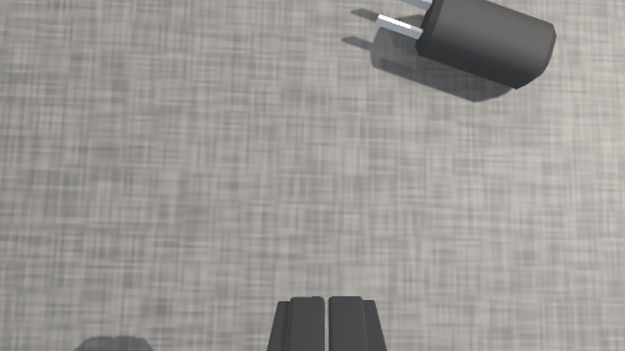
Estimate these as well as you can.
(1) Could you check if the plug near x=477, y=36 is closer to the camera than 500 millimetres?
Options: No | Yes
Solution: Yes
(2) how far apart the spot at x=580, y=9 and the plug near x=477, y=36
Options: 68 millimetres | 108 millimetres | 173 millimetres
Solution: 68 millimetres
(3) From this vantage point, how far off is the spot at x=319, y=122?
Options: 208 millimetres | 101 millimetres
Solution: 208 millimetres
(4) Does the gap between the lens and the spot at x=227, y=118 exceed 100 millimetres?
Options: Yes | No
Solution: Yes
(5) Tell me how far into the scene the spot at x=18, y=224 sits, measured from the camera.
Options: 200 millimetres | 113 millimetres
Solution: 200 millimetres
